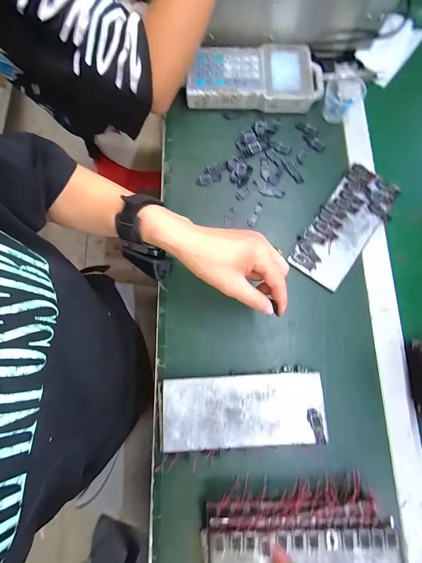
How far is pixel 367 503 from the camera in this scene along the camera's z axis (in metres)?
0.277

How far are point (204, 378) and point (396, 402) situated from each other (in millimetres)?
259

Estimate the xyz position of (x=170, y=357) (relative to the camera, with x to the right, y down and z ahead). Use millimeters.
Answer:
(-55, 103, 334)

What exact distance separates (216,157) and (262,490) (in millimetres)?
465

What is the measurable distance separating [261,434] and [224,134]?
446mm

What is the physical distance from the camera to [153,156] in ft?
2.031

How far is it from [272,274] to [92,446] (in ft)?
0.974

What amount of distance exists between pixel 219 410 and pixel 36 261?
0.858 feet

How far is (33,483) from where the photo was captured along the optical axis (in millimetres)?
192

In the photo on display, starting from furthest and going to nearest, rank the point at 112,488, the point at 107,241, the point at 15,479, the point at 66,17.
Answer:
the point at 107,241 > the point at 112,488 > the point at 66,17 > the point at 15,479

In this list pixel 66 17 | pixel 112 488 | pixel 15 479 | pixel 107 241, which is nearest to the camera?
pixel 15 479

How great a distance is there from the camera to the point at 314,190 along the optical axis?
37.4 cm

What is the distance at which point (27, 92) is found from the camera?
517mm

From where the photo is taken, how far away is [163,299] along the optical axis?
349 millimetres

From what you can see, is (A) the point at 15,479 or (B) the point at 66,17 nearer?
(A) the point at 15,479

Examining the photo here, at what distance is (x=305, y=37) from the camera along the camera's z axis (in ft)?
1.330

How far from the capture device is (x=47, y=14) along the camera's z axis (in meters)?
0.297

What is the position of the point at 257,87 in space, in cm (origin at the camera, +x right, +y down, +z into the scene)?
(7.5, -31.0, 39.0)

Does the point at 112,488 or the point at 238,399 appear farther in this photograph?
the point at 112,488

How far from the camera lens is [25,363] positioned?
7.63 inches

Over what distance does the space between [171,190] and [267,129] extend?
191 millimetres

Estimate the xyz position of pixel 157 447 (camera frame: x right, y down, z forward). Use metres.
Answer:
(-0.068, 0.207, 0.306)
